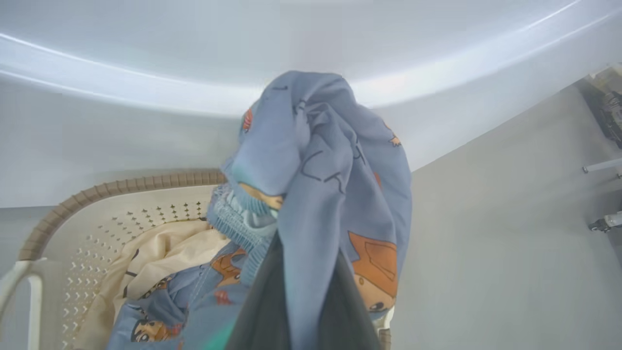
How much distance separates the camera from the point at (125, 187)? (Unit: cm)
20.8
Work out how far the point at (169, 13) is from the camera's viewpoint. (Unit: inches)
4.4
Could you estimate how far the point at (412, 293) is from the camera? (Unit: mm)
430
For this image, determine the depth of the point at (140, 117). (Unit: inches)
6.0
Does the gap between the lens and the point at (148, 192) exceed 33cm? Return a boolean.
false
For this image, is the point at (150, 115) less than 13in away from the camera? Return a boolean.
true
